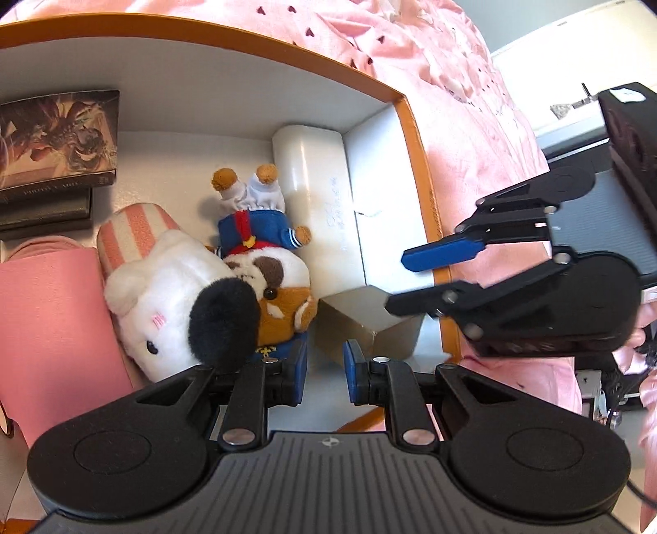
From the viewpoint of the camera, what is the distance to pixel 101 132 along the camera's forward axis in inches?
4.45

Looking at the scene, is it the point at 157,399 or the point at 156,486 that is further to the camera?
the point at 157,399

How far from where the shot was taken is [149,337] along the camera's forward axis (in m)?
0.114

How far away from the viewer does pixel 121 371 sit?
117 millimetres

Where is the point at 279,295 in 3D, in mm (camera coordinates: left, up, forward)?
(29, -12, 175)

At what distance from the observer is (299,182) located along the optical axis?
0.222 m

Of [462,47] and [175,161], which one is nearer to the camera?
[175,161]

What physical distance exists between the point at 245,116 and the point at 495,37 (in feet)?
7.739

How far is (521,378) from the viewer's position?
289mm

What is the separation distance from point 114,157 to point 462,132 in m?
0.330

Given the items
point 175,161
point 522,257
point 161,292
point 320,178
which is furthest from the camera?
point 522,257

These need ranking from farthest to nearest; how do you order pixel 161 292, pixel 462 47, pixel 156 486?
pixel 462 47
pixel 161 292
pixel 156 486

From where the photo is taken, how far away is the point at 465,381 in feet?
0.277

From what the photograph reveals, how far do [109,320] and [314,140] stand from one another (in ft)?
0.646

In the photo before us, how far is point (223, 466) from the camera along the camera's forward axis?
0.164ft

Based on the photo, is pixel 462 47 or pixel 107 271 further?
pixel 462 47

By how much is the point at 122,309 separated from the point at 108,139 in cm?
8.8

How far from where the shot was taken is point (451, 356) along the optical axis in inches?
7.62

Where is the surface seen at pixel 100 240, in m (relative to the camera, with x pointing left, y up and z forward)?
(0.120, 0.018, 0.127)

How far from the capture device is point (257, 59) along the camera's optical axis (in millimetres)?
140

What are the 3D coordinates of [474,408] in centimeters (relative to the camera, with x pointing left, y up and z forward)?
(-3.7, -3.4, 6.6)

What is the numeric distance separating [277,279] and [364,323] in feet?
0.193

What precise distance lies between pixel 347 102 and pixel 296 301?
0.500 feet
